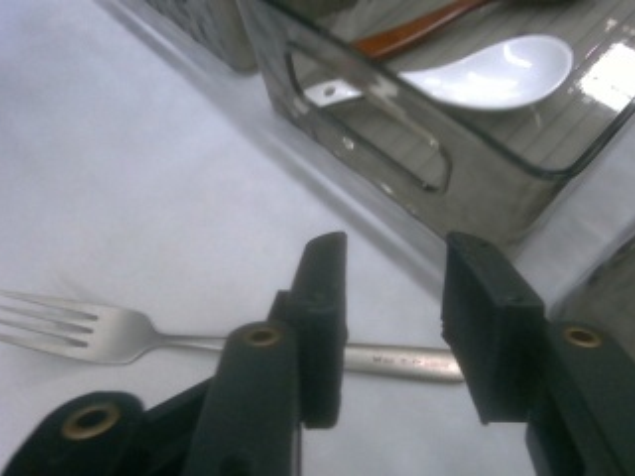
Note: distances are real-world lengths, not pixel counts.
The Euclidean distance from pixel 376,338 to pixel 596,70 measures 18.8 cm.
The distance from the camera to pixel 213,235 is 20.7 cm.
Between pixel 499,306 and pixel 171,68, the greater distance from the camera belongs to pixel 171,68.
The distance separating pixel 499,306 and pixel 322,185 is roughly 14.8 cm.
